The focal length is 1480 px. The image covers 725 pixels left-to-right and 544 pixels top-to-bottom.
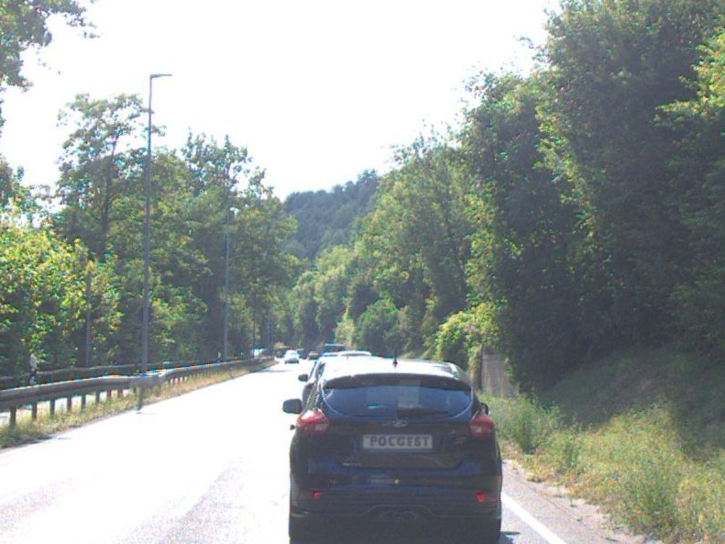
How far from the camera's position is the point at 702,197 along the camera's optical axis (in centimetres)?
2123

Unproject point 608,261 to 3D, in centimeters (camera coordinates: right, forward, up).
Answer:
(563, 3388, 21)

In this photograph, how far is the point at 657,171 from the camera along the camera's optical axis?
24.3 metres

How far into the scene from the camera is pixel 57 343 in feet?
160

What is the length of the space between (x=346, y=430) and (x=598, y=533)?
103 inches

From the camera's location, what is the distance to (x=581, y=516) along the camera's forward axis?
45.9ft

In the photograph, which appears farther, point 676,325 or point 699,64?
point 676,325

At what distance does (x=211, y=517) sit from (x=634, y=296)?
63.3 ft

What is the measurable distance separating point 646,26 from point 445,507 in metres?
14.9

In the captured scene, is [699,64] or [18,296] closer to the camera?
[699,64]

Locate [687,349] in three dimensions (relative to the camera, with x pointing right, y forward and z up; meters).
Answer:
(6.25, 28.36, -1.43)

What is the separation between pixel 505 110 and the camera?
3563cm

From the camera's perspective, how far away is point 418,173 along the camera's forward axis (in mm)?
74102

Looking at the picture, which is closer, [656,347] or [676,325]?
[676,325]

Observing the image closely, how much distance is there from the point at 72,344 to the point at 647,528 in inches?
1653

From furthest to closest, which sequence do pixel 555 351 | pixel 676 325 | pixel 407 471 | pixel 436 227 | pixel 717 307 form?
pixel 436 227, pixel 555 351, pixel 676 325, pixel 717 307, pixel 407 471

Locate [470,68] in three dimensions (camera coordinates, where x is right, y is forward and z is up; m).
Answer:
(2.61, 36.14, 4.70)

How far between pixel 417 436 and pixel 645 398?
13712mm

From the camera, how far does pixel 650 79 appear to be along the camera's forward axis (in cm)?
2310

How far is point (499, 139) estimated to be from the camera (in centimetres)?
3486

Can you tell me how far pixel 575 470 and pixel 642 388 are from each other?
26.3 feet

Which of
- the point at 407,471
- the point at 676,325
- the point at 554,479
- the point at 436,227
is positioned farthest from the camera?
the point at 436,227

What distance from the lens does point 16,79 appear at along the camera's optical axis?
26.9m
